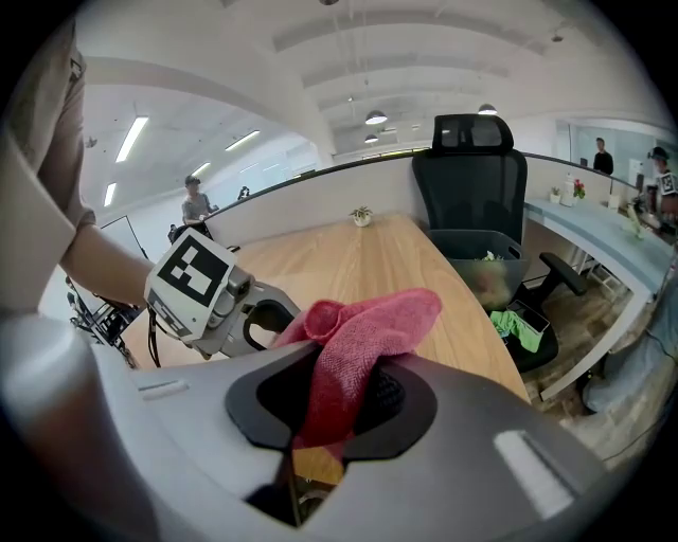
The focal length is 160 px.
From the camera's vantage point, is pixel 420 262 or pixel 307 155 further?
pixel 307 155

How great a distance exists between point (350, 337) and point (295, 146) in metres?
5.848

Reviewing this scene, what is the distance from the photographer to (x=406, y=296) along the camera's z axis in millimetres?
100

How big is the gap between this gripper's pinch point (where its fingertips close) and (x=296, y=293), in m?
0.259

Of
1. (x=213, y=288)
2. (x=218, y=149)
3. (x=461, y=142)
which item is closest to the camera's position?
(x=213, y=288)

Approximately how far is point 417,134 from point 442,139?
666.4 cm

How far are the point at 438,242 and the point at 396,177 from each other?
0.342m

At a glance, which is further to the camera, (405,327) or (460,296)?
(460,296)

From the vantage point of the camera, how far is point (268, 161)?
14.691ft

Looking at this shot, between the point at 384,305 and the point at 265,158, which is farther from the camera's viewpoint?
the point at 265,158

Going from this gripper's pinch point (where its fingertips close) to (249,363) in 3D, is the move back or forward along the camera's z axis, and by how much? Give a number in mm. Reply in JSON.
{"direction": "back", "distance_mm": 43}

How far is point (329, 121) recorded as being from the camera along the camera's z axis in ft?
13.892

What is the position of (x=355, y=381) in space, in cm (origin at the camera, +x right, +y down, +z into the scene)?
(1.0, 6.2, 7.4)

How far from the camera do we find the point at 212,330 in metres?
0.133

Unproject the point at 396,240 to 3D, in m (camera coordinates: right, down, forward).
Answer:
(0.175, -0.074, 0.454)

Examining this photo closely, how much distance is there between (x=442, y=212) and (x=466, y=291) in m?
0.509

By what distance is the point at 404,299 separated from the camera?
0.099 m

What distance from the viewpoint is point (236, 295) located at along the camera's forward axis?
6.22 inches

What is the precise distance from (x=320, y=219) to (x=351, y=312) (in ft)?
2.437

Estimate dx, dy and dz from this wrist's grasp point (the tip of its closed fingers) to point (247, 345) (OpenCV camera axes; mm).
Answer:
(-93, 35, 46)

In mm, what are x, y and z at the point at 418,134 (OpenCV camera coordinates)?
(3092, -4972, 4675)

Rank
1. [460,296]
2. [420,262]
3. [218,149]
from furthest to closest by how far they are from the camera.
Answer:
[218,149]
[420,262]
[460,296]

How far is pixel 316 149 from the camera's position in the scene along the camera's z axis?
14.129 ft

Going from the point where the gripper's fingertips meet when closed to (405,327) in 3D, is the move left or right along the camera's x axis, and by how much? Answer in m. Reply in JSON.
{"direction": "right", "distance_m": 0.049}

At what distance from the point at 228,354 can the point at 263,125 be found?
18.134 ft

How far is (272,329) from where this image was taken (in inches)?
9.12

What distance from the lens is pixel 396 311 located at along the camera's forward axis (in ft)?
0.311
